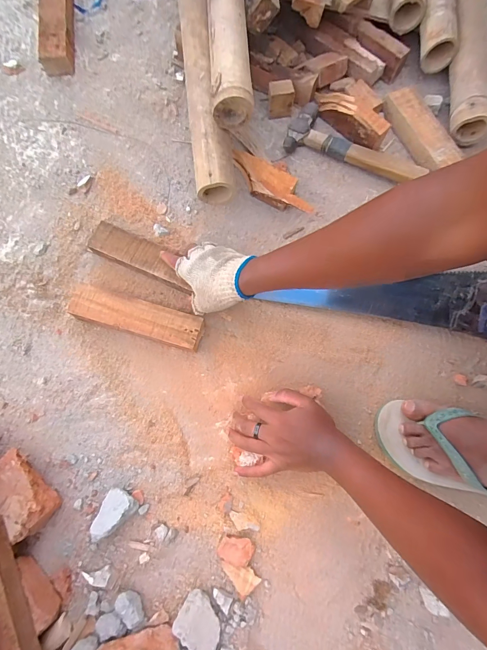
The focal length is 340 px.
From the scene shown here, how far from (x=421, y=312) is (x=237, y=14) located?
0.575 meters

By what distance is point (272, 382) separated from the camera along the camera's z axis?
565 millimetres

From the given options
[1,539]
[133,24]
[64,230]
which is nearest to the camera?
[1,539]

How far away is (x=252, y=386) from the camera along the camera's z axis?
0.563 metres

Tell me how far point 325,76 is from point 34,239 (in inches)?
25.81

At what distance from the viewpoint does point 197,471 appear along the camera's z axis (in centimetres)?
52.0

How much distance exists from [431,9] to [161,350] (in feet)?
2.710

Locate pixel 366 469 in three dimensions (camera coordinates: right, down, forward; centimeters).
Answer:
(14.9, 17.5, 39.9)

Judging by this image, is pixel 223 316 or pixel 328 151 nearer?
pixel 223 316

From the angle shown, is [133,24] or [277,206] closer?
[277,206]

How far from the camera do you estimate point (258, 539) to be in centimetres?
49.1

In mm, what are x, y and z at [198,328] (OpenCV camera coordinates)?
(-73, 8, 555)

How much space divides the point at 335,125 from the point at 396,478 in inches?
25.97

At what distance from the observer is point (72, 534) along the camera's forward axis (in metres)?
0.494

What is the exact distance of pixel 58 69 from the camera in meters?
0.724

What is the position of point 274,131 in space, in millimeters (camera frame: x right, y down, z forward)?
(64, -393, 702)

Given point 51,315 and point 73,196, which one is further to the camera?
point 73,196

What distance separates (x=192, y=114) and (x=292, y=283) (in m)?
0.367

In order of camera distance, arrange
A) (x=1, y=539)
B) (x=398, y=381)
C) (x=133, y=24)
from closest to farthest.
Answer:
(x=1, y=539) → (x=398, y=381) → (x=133, y=24)

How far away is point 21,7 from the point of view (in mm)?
782

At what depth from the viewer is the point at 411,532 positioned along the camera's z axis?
1.054 feet

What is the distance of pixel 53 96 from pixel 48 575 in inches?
34.41

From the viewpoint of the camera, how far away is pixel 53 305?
1.966 feet
